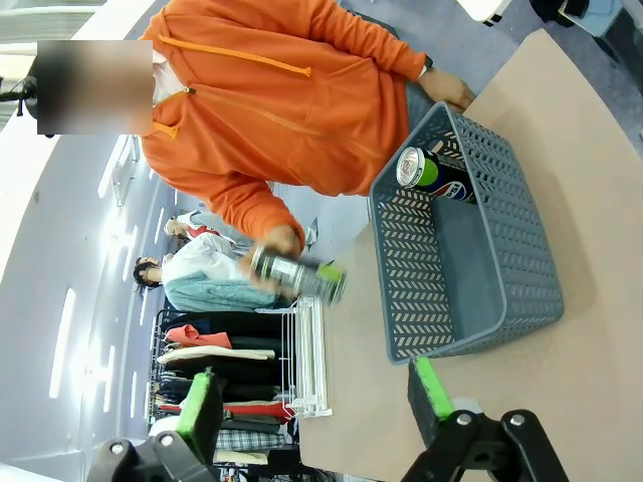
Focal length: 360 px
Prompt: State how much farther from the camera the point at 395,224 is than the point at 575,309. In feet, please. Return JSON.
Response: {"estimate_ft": 0.7}

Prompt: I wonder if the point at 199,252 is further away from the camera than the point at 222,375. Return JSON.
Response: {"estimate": true}

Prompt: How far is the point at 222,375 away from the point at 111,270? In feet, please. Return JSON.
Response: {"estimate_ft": 9.6}

